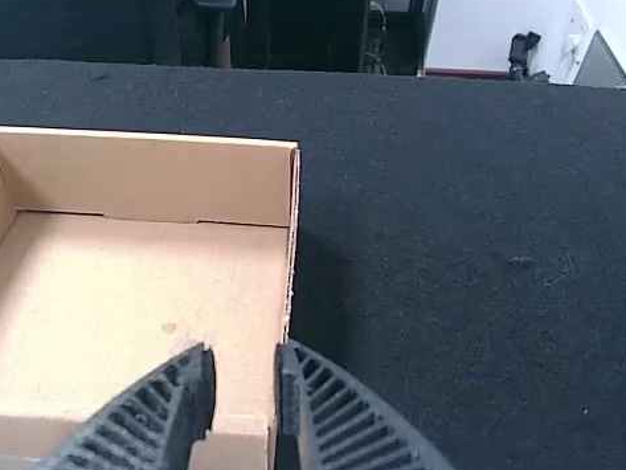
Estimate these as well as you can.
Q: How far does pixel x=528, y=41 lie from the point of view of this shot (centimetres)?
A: 163.1 centimetres.
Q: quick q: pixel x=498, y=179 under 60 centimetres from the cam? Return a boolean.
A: True
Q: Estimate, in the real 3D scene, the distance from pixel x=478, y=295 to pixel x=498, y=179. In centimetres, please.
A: 9.1 centimetres.
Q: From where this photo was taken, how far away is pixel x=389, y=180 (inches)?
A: 13.8 inches.
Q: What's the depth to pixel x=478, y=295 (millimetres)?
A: 294 millimetres.
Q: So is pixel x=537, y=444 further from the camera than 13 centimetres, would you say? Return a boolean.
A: True
